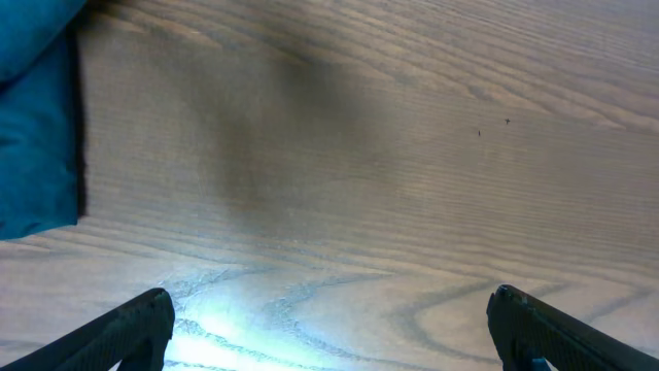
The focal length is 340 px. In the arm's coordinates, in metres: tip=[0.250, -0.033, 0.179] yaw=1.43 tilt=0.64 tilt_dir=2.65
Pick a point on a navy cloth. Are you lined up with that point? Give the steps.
Navy cloth: at (37, 107)
Going straight down, the gripper lands at: (273, 256)
Error right in the picture ≈ -0.161 m
Error up in the picture ≈ 0.099 m
Picture right, in the arm's axes = (cos(yaw), sin(yaw)) = (cos(1.43), sin(1.43)) = (0.140, 0.990)
Picture up, in the arm's axes = (-sin(yaw), cos(yaw)) = (-0.990, 0.140)
Move = error right * picture right + error up * picture up = -0.161 * (0.140, 0.990) + 0.099 * (-0.990, 0.140) = (-0.121, -0.146) m
New position = tip + move = (0.250, -0.033) + (-0.121, -0.146) = (0.129, -0.179) m
Length of the move = sqrt((-0.121)^2 + (-0.146)^2) = 0.190 m
Lined up (within 0.02 m)? 0.190 >= 0.02, so no
